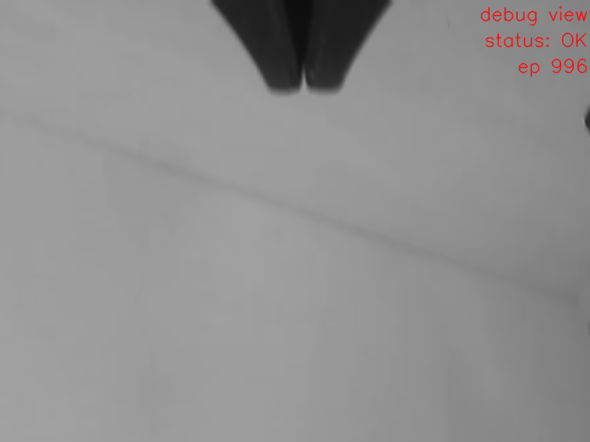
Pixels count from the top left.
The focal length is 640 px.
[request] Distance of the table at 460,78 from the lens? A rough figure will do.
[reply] About 0.59 metres.
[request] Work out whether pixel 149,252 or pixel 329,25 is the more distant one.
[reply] Pixel 149,252.
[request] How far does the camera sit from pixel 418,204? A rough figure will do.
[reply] About 0.80 metres.
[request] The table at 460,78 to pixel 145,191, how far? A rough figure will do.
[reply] About 0.37 metres.
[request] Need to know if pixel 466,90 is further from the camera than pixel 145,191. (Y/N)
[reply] N.
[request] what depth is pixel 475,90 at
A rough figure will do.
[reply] About 0.61 metres.
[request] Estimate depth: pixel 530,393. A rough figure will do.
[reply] About 0.90 metres.
